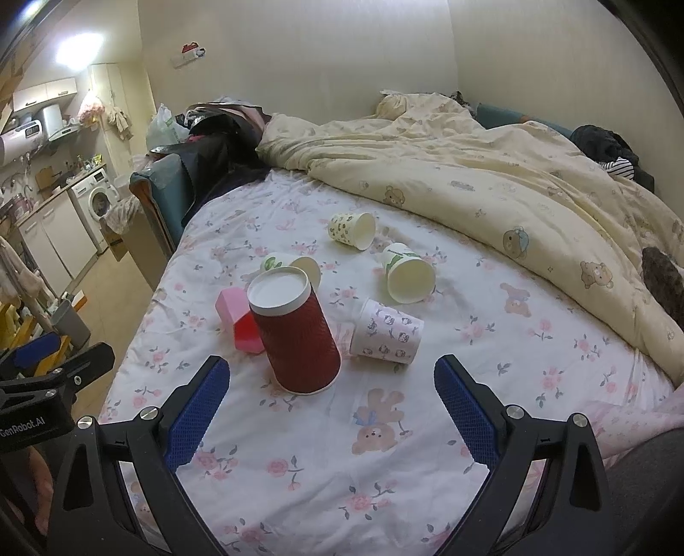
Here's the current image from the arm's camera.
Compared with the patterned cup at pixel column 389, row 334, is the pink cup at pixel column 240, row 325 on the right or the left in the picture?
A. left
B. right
A
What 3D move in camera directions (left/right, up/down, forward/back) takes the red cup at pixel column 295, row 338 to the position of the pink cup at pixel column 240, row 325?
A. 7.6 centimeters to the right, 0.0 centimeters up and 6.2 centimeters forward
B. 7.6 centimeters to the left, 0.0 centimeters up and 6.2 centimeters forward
B
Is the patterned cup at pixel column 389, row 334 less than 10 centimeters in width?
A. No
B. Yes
B
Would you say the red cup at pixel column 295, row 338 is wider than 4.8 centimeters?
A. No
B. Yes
B
